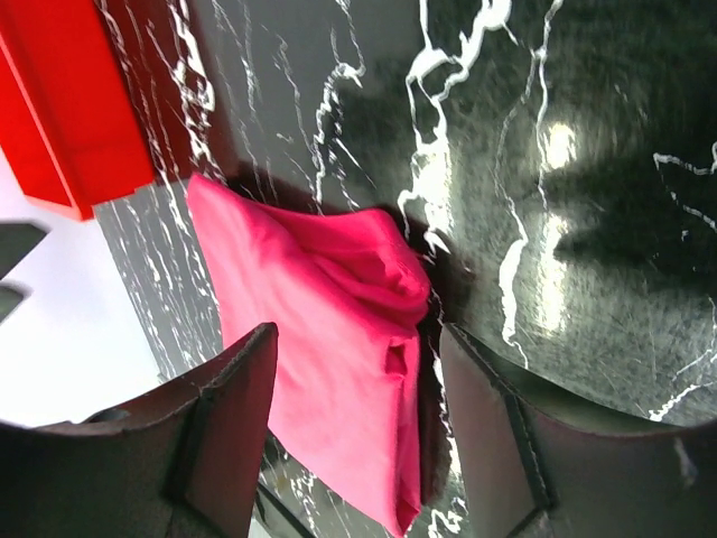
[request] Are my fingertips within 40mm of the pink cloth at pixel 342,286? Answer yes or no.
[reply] no
